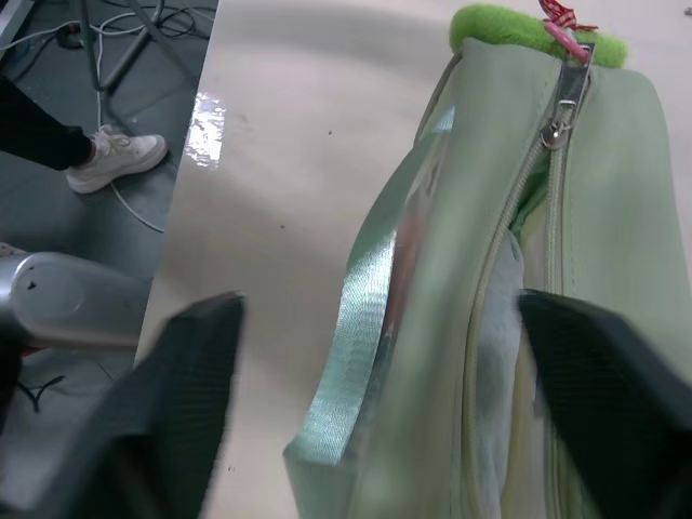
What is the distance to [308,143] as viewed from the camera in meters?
0.328

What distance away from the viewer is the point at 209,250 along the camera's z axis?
280 mm

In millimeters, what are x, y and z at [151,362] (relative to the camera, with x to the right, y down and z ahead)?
(-30, 16, 67)

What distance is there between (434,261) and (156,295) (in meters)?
0.204

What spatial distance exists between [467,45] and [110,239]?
1075mm

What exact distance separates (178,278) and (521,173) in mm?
215

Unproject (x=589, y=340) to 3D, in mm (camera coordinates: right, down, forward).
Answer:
(43, 14, 74)

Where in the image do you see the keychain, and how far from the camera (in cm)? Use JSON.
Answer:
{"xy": [508, 30], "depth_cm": 16.8}

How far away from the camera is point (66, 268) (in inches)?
15.68

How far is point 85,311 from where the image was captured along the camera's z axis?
15.95 inches

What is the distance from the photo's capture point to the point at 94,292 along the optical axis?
1.357ft

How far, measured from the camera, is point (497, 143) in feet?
0.440

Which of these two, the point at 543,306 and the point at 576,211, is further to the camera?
the point at 576,211

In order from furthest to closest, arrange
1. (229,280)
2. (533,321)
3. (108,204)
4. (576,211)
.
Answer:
(108,204)
(229,280)
(576,211)
(533,321)

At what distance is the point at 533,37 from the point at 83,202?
117.3 centimetres

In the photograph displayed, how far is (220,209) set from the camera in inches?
11.62

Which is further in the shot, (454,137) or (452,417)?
(454,137)

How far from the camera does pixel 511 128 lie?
13.7 cm
